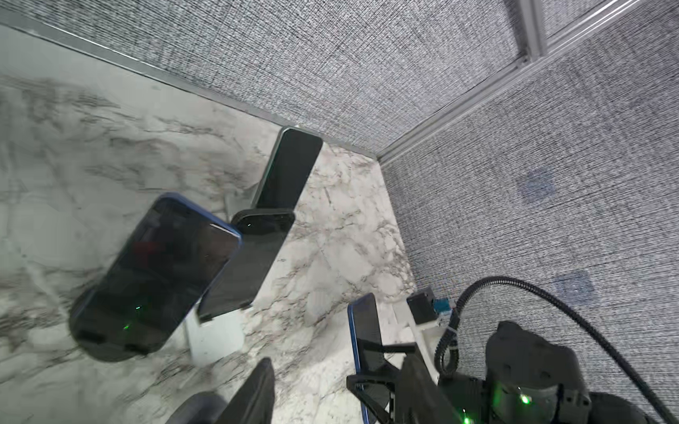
The camera sees point column 77, row 360 at a depth of 24.8 cm.
Relative to the camera, point column 236, row 228 sits at a depth of 23.6 cm.
Of point column 70, row 88 and point column 561, row 423, the camera is farther from point column 70, row 88.
Measured from the camera, the farther of point column 573, row 393 and point column 71, row 117 is point column 71, row 117.
Point column 77, row 360 and point column 70, row 88 are 29.6 cm apart.
